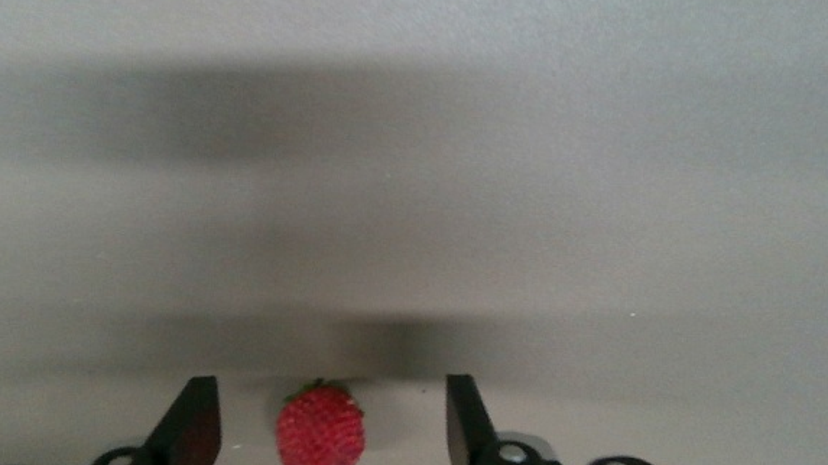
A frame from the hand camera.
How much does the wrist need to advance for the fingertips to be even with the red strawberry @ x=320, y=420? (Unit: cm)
Approx. 2.4 centimeters.
